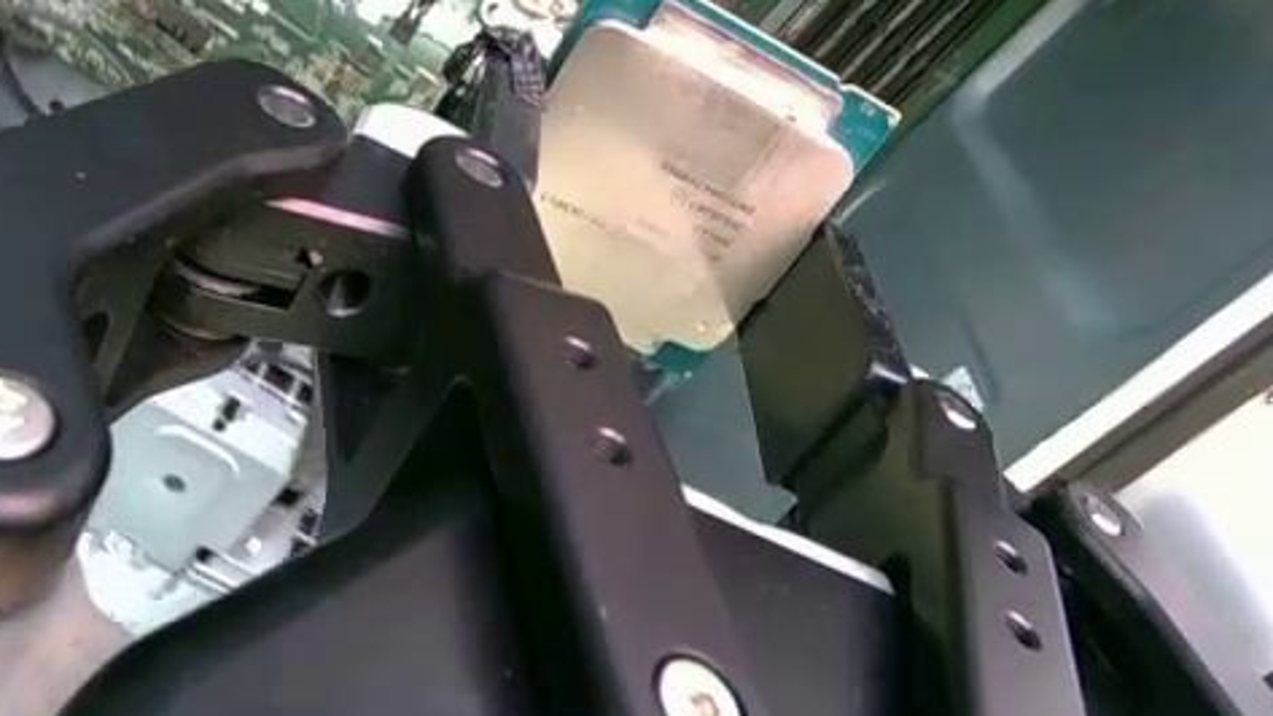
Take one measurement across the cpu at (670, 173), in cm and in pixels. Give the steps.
True size ≈ 4.3 cm
Endpoints: (543, 99), (799, 249)
Size in pixels = √((799 - 543)² + (249 - 99)²) = 297 px
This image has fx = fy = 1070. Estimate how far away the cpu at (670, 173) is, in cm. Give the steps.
Depth = focal length · true size / size in pixels = 1070 · 4.3 / 297 = 15.5 cm
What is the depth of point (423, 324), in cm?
10.2
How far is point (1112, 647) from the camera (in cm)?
10.5
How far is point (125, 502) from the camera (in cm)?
30.4
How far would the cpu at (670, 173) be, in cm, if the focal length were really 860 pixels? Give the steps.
Depth = focal length · true size / size in pixels = 860 · 4.3 / 297 = 12.5 cm
